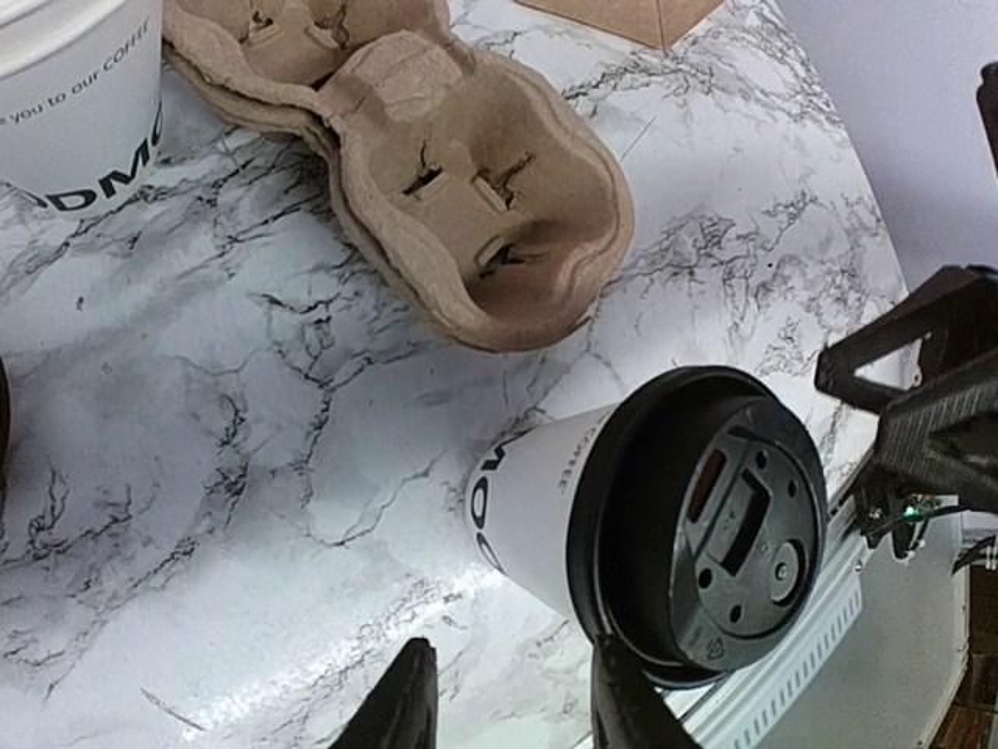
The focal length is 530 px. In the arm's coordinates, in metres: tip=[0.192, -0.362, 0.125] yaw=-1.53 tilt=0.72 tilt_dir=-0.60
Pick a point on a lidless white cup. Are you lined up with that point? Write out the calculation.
Lidless white cup: pixel (105, 117)
Going straight down, the gripper lands at: (378, 556)
Offset right in the image ≈ -0.104 m
Offset up in the image ≈ 0.131 m
Image right, in the arm's axes = (cos(yaw), sin(yaw)) = (cos(-1.53), sin(-1.53)) = (0.041, -0.999)
Image up, in the arm's axes = (-sin(yaw), cos(yaw)) = (0.999, 0.041)
Move = offset right × image right + offset up × image up = -0.104 × (0.041, -0.999) + 0.131 × (0.999, 0.041) = (0.127, 0.109) m
New position = tip + move = (0.192, -0.362) + (0.127, 0.109) = (0.319, -0.253) m
Distance to move = √(0.127² + 0.109²) = 0.167 m
Lined up (within 0.02 m)? 0.167 ≥ 0.02, so no
